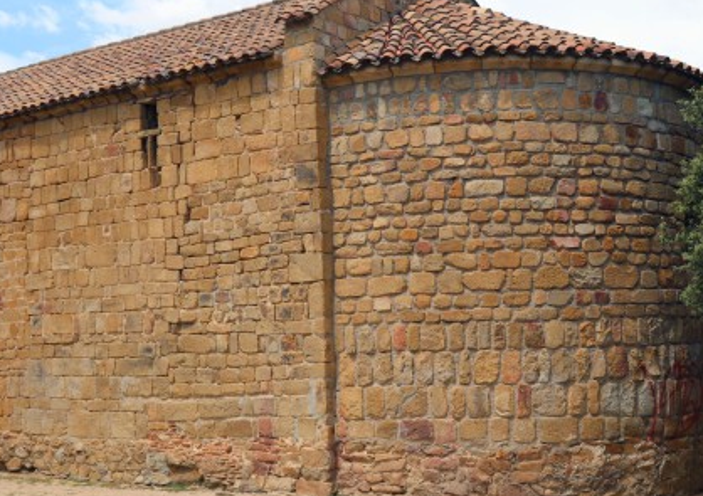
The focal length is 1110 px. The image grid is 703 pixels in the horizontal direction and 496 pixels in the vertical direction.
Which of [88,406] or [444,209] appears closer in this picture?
[444,209]

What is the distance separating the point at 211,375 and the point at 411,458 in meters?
3.07

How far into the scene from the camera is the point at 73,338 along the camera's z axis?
53.8 feet

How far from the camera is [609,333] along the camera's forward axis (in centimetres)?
1354

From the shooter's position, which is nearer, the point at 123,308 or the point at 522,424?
the point at 522,424

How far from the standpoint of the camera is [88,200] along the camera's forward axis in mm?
16405

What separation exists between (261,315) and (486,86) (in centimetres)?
409

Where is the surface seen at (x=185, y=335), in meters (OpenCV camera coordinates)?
(-2.28, 1.20, 15.15)

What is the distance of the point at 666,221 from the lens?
14287mm

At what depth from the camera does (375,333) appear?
1370 centimetres

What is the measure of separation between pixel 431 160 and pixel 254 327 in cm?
317

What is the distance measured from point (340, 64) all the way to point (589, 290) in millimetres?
4162

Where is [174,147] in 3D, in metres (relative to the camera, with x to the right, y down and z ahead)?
(-2.50, -1.42, 15.54)

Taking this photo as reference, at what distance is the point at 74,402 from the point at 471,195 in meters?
6.83

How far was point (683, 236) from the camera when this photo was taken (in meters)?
13.3

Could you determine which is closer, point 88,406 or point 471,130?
point 471,130

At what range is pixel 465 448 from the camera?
13.3 metres

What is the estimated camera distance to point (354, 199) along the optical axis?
1400 centimetres

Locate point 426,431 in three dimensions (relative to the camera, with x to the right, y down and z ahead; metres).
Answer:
(0.90, 2.21, 13.40)

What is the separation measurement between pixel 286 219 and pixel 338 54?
2.27 metres

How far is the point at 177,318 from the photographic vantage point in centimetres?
1524
